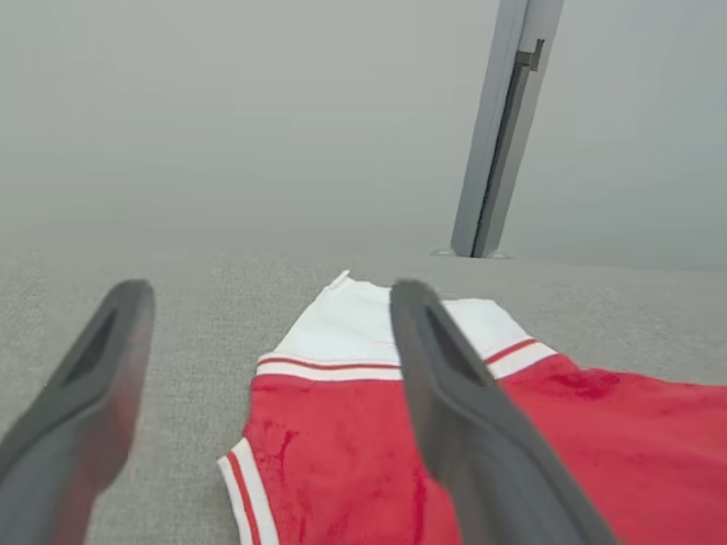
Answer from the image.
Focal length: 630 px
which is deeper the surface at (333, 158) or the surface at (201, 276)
surface at (333, 158)
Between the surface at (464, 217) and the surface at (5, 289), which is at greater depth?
surface at (464, 217)
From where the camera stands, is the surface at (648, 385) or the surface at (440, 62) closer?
surface at (648, 385)
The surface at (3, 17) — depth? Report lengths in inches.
24.9
